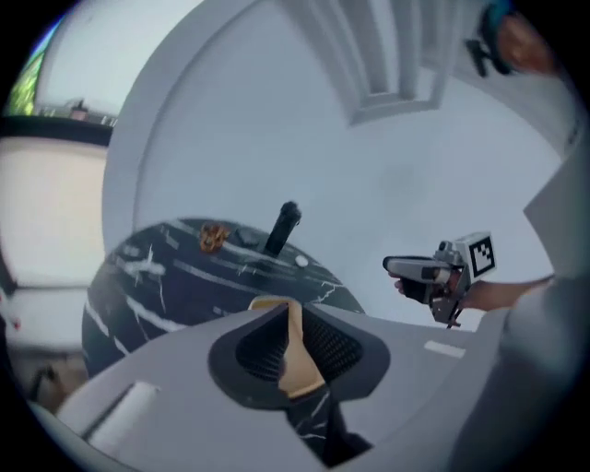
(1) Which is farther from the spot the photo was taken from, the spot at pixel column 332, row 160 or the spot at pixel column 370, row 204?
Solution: The spot at pixel column 332, row 160.
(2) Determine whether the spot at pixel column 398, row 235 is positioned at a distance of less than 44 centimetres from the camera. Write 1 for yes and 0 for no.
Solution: 0
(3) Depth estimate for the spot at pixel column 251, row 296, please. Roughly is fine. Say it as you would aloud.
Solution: Thirty-two centimetres.
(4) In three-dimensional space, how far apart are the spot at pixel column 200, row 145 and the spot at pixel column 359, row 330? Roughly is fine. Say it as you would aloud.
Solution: Fifty-nine centimetres.
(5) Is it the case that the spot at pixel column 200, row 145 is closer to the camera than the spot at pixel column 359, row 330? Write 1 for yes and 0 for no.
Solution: 0
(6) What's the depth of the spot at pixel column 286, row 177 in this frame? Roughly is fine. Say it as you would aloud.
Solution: Seventy-four centimetres.
